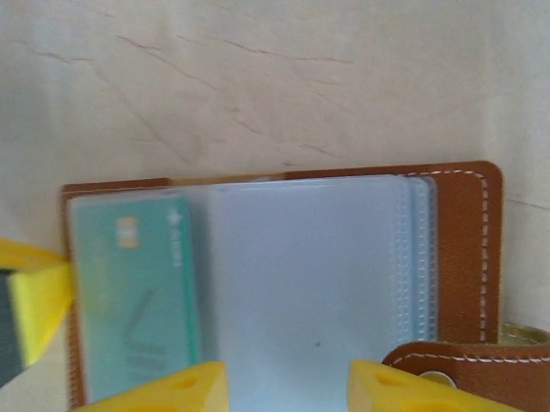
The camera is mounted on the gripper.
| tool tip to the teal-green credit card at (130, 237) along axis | 51 mm |
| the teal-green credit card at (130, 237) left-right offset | Left by 53 mm |
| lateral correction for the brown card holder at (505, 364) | Right |
